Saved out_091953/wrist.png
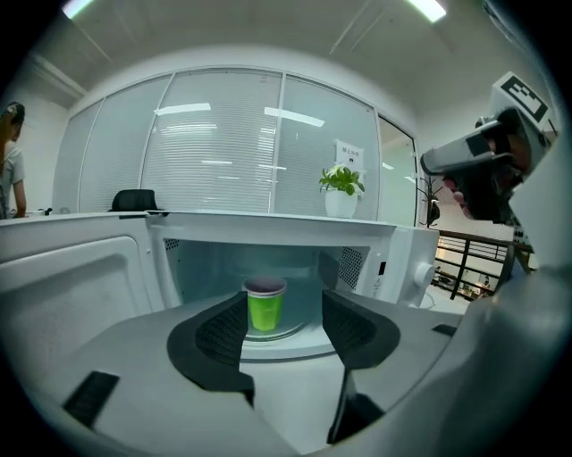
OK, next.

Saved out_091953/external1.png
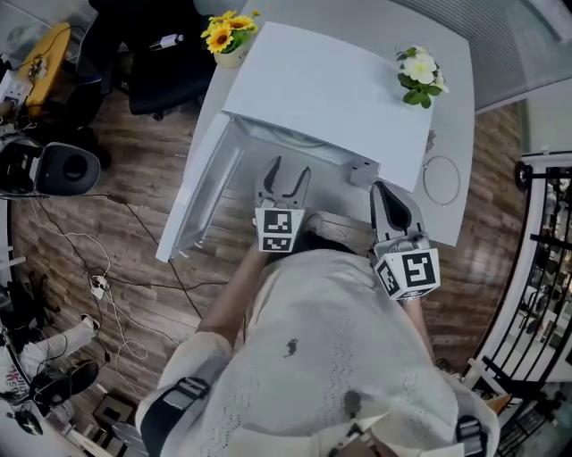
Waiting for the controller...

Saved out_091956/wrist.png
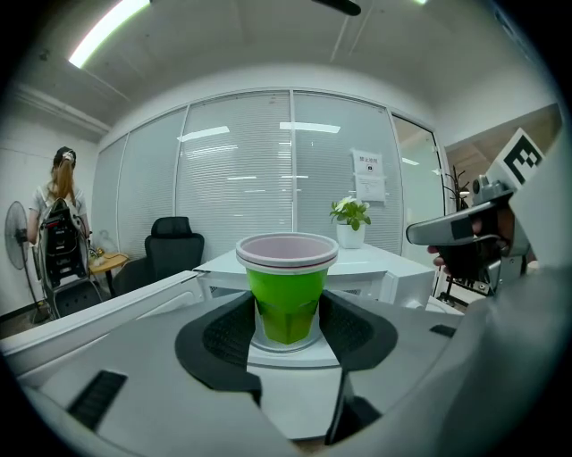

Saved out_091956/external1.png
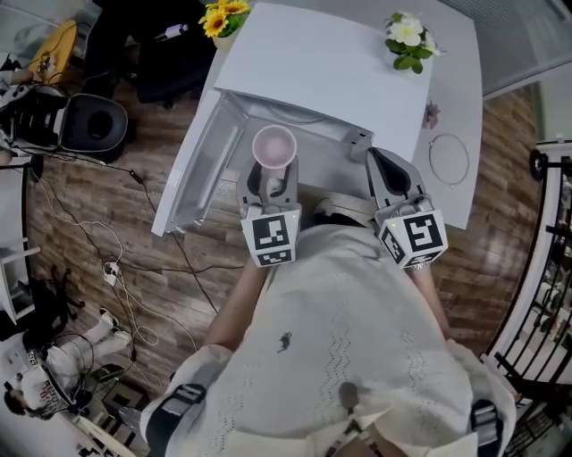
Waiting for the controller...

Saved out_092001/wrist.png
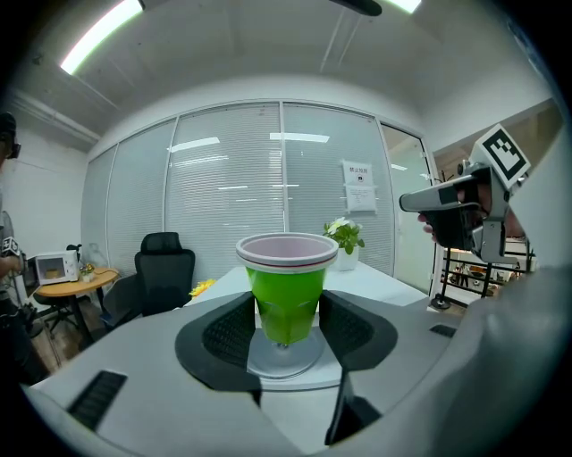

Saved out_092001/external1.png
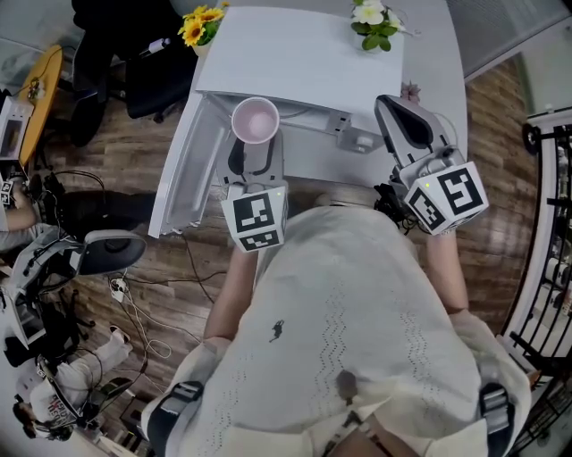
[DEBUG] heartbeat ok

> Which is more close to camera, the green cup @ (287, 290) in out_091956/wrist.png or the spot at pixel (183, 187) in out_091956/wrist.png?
The green cup @ (287, 290) in out_091956/wrist.png.
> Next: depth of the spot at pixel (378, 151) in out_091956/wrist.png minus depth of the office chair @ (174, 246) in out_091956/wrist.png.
Approx. 6.6 inches.
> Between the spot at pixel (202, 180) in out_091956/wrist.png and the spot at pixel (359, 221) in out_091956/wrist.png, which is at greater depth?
The spot at pixel (202, 180) in out_091956/wrist.png.
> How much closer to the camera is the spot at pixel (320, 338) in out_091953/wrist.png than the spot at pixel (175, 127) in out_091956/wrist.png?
32.0 inches.
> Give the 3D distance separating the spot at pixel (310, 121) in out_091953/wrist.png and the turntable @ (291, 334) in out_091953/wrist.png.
Approx. 56.3 inches.
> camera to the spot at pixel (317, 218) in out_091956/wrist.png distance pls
Approx. 43.7 inches.
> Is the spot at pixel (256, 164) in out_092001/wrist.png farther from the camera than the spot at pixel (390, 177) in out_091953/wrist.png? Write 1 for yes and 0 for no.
0
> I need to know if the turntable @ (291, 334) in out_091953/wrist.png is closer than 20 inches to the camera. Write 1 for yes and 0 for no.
1
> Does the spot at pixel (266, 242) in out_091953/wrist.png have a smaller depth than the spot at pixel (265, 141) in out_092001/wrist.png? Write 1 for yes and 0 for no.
1
